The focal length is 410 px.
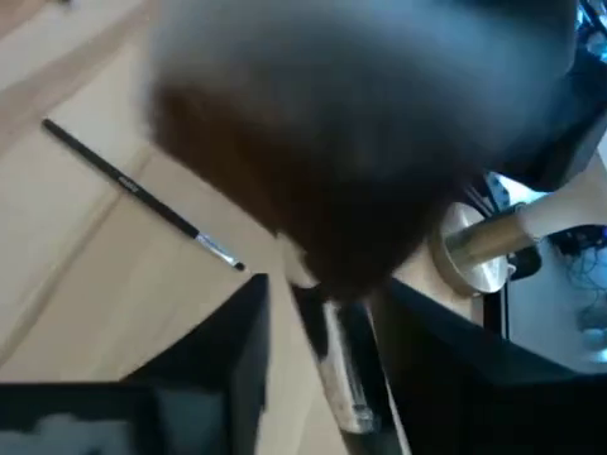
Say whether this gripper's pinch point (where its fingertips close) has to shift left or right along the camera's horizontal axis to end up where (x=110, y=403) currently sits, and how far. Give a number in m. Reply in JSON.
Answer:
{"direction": "left", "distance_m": 0.022}

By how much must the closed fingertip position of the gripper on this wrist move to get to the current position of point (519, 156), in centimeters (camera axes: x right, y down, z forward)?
(7.2, -4.4, 4.2)

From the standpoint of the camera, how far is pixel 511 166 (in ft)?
0.509

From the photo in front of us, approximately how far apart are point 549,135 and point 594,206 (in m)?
0.219

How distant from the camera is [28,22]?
0.229 m

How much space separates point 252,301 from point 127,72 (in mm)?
233

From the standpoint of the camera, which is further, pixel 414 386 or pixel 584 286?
pixel 584 286

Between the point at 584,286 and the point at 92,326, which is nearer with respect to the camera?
the point at 92,326

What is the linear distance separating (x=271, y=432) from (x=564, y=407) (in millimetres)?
220

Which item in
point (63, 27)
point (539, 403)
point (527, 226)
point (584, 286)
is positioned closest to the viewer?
point (539, 403)

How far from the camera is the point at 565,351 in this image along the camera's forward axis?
250.7cm

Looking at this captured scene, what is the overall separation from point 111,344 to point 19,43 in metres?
0.174

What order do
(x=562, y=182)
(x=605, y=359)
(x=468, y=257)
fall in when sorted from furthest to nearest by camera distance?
(x=605, y=359) > (x=468, y=257) > (x=562, y=182)

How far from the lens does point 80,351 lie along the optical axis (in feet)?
0.619

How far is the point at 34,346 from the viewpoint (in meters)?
0.178

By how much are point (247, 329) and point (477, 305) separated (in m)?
0.405

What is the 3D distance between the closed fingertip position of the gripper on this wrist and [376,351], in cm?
2.0

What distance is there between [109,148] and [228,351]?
0.207 m

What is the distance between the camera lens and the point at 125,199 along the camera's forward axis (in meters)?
0.229

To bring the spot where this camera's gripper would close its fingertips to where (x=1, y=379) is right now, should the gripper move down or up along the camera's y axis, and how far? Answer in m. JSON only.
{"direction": "down", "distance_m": 0.046}

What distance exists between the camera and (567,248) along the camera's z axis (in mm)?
3046

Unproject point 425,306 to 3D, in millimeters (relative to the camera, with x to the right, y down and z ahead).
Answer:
(25, 16, 85)

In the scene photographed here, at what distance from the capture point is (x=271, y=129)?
0.068m

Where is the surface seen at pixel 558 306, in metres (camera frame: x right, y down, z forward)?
(1.635, 0.507, 2.687)

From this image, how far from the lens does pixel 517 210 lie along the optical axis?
1.228ft

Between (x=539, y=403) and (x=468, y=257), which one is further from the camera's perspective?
(x=468, y=257)

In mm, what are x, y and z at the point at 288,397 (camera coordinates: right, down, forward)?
(-9, 104, 251)
